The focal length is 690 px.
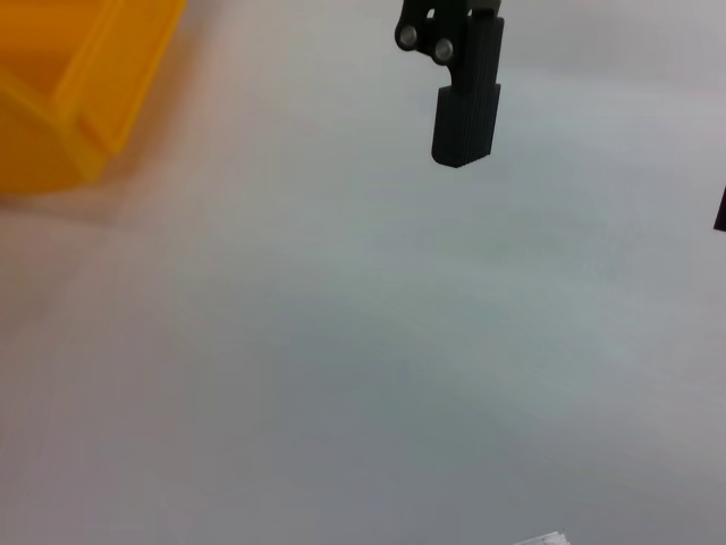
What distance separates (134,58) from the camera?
25.9 centimetres

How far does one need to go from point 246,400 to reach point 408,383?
5.4cm

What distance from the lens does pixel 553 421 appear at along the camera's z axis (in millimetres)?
218

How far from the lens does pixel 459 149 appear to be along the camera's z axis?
6.55 inches

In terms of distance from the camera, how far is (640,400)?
0.718 feet

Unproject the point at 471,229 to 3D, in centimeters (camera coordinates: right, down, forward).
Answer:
(4.3, -1.7, 25.7)

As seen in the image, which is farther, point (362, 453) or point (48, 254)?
point (48, 254)

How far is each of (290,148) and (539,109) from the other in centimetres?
10.3

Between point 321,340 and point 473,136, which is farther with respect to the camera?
point 321,340

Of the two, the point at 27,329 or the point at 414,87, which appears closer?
the point at 27,329

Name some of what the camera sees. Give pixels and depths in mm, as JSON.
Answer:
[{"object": "yellow trash can", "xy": [57, 103], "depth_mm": 220}]

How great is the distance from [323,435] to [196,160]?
0.426 ft

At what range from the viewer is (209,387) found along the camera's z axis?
9.23 inches

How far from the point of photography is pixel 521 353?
0.230 m

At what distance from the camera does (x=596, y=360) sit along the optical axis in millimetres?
227

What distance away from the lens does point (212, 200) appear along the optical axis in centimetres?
27.5

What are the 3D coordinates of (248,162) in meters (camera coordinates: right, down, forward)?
(-0.043, -0.046, 0.283)

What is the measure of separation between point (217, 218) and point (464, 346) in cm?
10.8
